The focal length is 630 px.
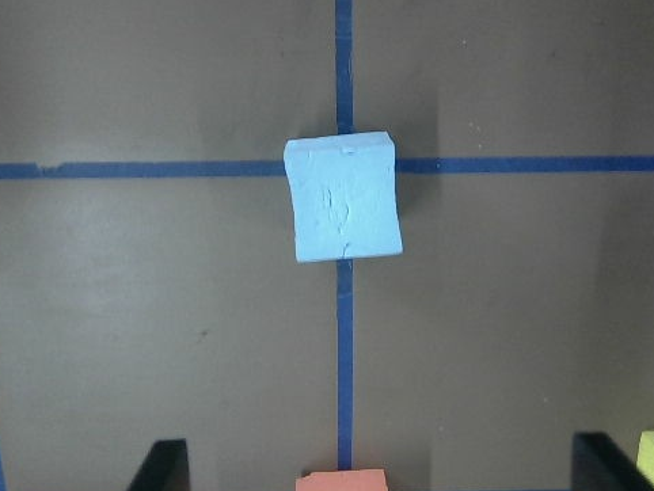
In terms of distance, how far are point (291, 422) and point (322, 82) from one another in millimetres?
232

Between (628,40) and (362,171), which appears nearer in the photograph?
(362,171)

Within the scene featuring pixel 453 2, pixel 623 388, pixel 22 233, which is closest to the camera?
pixel 453 2

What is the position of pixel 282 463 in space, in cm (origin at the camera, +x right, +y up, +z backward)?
(-3.1, -15.4, -45.1)

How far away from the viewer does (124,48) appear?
1.212 ft

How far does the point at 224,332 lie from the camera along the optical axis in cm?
42.3

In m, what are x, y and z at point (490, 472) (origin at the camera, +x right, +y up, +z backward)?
(0.116, -0.162, -0.455)

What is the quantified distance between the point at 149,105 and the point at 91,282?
123mm

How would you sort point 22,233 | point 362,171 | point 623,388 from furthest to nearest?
1. point 623,388
2. point 22,233
3. point 362,171

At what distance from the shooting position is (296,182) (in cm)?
33.3

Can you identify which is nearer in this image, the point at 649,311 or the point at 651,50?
the point at 651,50

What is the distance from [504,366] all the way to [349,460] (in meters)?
0.127

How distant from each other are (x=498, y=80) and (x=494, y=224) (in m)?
0.090

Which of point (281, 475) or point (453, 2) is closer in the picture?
point (453, 2)

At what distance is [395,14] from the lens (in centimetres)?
36.5

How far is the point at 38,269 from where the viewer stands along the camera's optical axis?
40.9cm

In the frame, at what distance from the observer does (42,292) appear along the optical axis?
41.4cm

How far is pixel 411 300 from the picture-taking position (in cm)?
41.7

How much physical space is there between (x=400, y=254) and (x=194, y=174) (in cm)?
14.0

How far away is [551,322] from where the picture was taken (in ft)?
1.384

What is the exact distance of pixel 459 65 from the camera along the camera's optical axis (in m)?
0.373

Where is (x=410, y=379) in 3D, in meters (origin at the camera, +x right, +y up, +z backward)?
(0.057, -0.091, -0.434)

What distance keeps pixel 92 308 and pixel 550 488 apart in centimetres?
34.4
